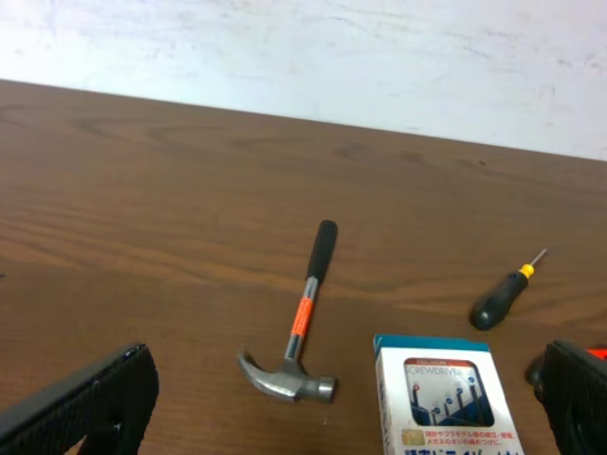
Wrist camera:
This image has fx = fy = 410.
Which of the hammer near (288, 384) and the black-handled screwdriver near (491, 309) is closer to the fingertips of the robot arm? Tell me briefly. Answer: Go with the hammer.
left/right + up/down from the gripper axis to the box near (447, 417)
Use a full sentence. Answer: Move 2.4 inches right and 5.1 inches down to align with the box near (447, 417).
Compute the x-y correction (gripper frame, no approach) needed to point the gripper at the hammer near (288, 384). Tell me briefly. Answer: You'd move 1.3 inches left and 4.9 inches down.
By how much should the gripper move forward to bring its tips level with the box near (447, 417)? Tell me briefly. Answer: I'd say 3.9 inches.
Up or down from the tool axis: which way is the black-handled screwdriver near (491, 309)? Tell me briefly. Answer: The gripper should go down.
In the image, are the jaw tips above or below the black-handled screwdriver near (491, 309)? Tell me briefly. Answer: In the image, the jaw tips are below the black-handled screwdriver near (491, 309).
